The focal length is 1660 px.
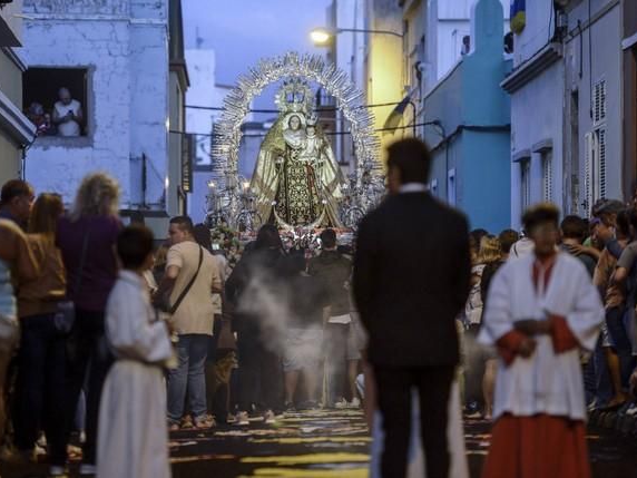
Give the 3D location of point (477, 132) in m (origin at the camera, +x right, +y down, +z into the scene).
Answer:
(3.44, -2.32, 36.12)

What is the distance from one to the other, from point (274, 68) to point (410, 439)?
31.3 m

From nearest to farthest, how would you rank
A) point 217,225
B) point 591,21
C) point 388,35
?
1. point 591,21
2. point 217,225
3. point 388,35

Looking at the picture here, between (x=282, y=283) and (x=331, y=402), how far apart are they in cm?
196

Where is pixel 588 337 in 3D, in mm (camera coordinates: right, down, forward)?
(1377, 500, 8495)

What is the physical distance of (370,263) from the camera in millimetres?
7893

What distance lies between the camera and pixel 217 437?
14143mm

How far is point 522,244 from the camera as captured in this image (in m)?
15.6

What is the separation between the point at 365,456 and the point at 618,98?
37.8ft

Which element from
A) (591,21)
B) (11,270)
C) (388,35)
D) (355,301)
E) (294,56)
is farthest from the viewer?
(388,35)

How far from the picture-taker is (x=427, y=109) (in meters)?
43.8

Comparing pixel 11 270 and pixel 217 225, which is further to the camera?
pixel 217 225

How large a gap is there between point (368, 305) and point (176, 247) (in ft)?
23.3

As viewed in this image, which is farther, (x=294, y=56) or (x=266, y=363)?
(x=294, y=56)

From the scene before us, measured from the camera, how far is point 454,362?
313 inches

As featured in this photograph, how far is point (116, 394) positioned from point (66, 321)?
2.21 m

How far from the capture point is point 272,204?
131 feet

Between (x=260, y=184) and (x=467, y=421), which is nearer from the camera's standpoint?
(x=467, y=421)

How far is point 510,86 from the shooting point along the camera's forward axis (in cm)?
3064

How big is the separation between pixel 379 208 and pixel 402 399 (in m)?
0.92

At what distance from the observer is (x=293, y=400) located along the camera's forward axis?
17.7 m

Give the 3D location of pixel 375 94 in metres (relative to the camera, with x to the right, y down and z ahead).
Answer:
(1.98, -5.00, 57.48)

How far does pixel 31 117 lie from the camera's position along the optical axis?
40.4 meters
